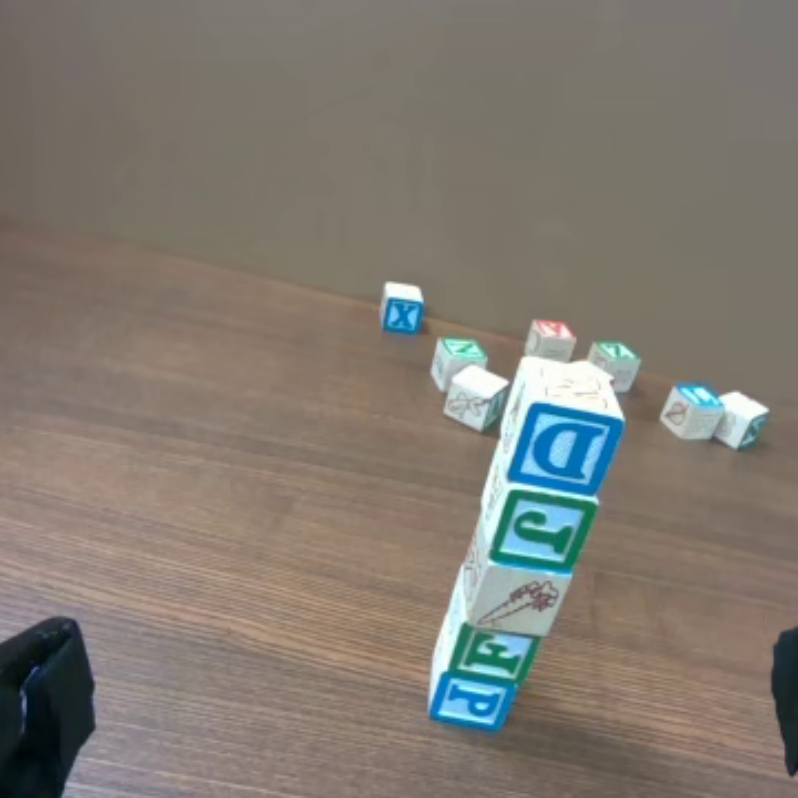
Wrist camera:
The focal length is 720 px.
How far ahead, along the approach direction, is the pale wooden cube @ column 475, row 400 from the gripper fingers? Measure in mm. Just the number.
353

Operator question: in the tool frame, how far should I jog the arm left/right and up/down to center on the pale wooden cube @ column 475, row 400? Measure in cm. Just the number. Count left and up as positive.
[-2, -13]

